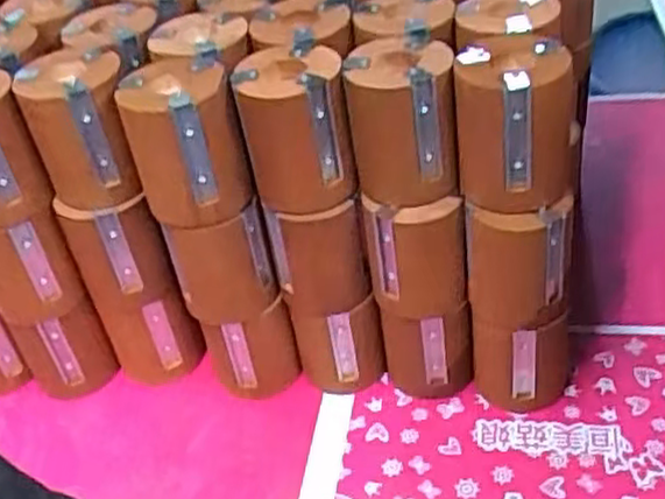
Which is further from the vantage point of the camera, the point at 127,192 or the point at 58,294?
the point at 58,294

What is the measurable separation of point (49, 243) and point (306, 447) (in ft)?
0.909

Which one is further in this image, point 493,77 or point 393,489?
point 393,489

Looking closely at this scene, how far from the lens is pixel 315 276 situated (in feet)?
2.269

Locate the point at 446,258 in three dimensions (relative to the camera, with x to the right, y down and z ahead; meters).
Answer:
(0.089, 0.007, 0.658)

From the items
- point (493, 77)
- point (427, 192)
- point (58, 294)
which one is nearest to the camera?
point (493, 77)

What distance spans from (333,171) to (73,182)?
20.5 centimetres

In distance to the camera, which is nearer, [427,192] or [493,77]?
[493,77]

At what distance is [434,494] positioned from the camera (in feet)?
2.207

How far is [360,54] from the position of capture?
2.049 ft

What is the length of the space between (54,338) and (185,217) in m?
0.196

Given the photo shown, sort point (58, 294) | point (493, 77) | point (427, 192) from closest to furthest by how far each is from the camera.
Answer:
point (493, 77) < point (427, 192) < point (58, 294)

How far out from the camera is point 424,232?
0.640 m

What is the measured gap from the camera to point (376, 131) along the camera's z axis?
615 mm

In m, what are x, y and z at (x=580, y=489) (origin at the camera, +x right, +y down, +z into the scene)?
(0.195, 0.188, 0.661)

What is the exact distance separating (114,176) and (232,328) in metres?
0.159

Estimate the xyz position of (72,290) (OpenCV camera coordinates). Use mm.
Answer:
(-227, 36, 757)

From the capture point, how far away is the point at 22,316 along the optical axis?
0.743 m

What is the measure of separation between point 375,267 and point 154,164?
0.612 ft

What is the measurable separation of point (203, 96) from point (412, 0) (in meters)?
0.220

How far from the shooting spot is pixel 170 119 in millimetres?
591

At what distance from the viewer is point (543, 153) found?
1.959 feet

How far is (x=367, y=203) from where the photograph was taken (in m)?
0.643
